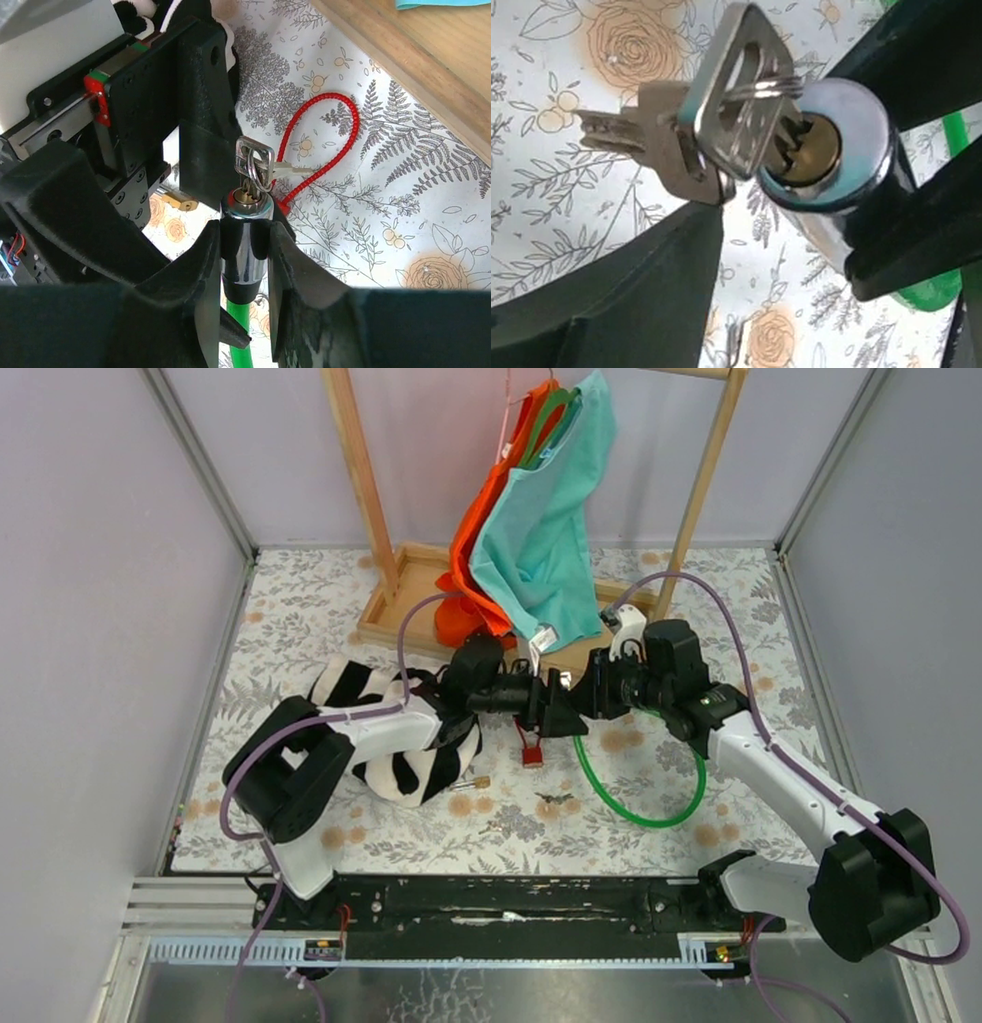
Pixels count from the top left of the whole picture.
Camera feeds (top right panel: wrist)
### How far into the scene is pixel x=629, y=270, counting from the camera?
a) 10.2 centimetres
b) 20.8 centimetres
a) 10.2 centimetres

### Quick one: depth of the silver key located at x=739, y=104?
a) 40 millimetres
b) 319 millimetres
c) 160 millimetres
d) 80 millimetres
d) 80 millimetres

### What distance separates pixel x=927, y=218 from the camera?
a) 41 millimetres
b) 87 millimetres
b) 87 millimetres

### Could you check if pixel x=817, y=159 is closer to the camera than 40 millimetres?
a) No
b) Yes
a) No

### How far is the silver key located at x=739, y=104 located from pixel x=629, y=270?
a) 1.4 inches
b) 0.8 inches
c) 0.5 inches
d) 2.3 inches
a) 1.4 inches

